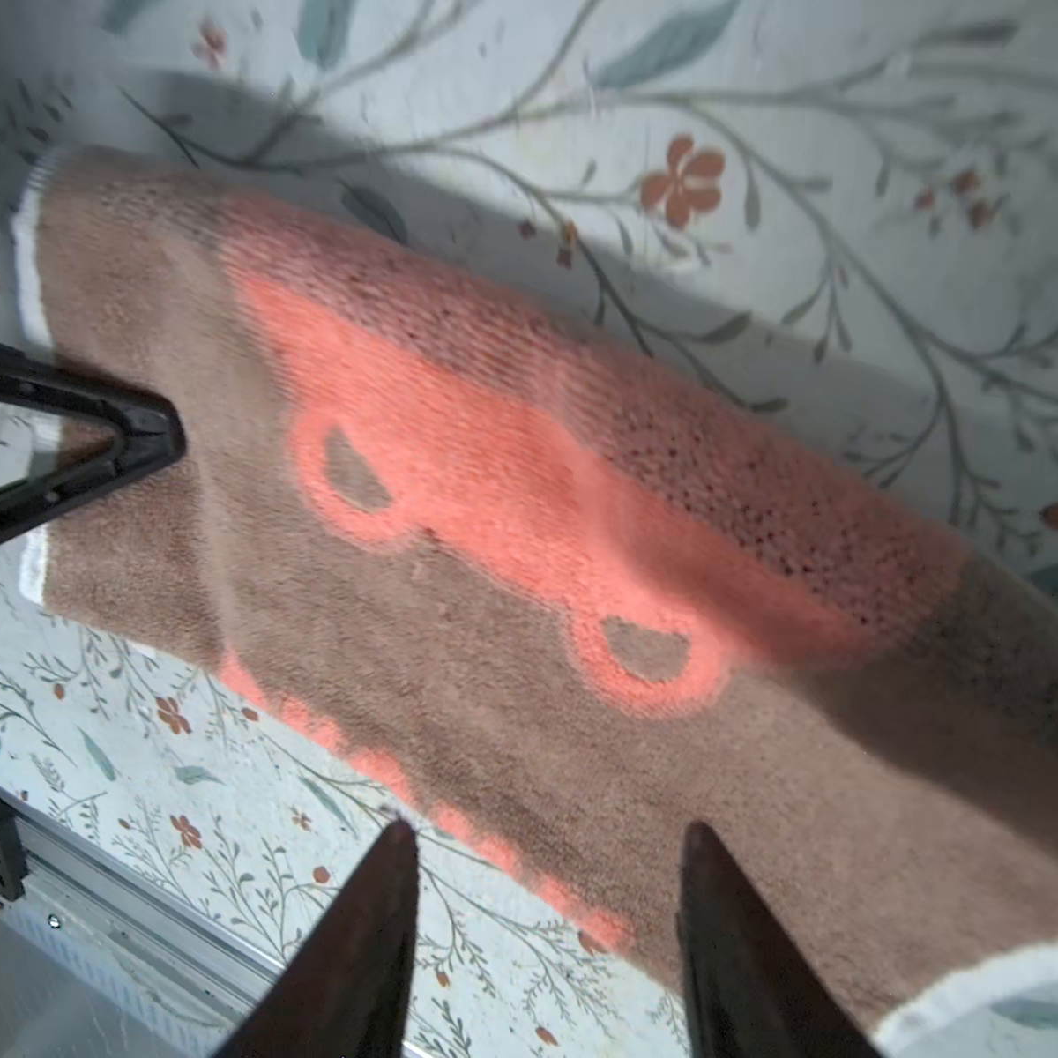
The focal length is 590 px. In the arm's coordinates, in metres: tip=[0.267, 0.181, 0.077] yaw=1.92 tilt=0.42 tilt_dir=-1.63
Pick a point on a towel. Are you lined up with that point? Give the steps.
Towel: pixel (599, 619)
Spot straight below the gripper: (629, 675)
Error right in the image: about -0.008 m
Error up in the image: about 0.014 m
Image right, in the arm's axes = (cos(yaw), sin(yaw)) = (cos(1.92), sin(1.92)) = (-0.342, 0.940)
Image up, in the arm's axes = (-sin(yaw), cos(yaw)) = (-0.940, -0.342)
Move = error right * image right + error up * image up = -0.008 * (-0.342, 0.940) + 0.014 * (-0.940, -0.342) = (-0.010, -0.012) m
Goal = tip + move = (0.267, 0.181) + (-0.010, -0.012) = (0.257, 0.169) m
Distance to move = sqrt((-0.010)^2 + (-0.012)^2) = 0.016 m
Lined up (within 0.02 m)? 0.016 < 0.02, so yes
